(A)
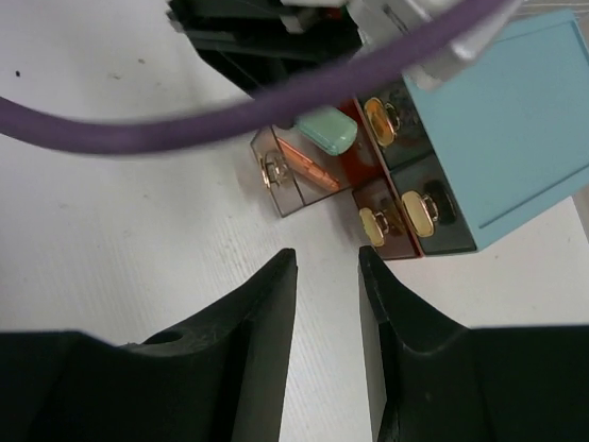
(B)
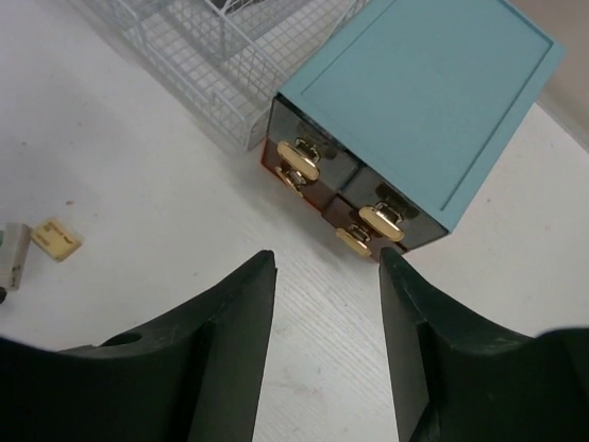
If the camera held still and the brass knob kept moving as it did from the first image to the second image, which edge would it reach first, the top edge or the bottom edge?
the bottom edge

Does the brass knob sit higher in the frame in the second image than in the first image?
no

